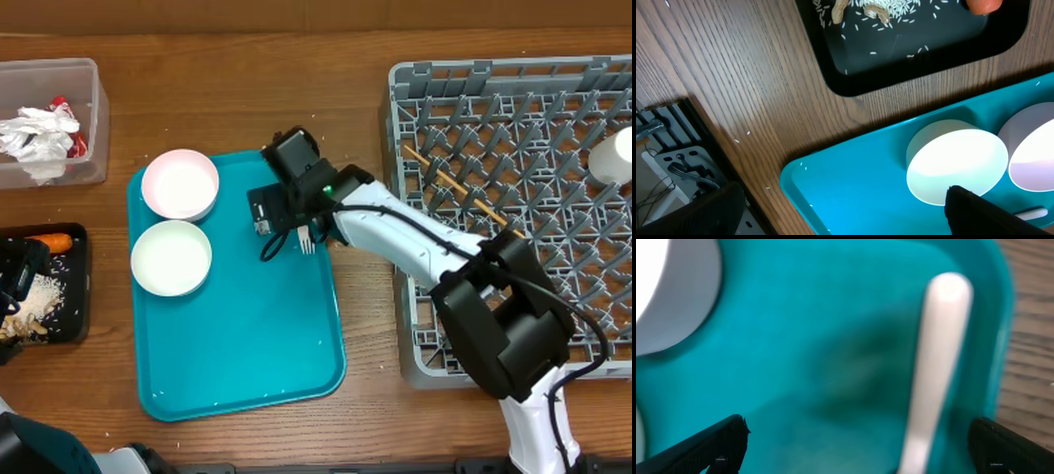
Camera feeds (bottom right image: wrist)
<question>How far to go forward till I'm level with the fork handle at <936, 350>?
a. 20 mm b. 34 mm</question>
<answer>b.</answer>
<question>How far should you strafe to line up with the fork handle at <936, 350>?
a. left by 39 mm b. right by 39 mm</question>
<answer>b.</answer>
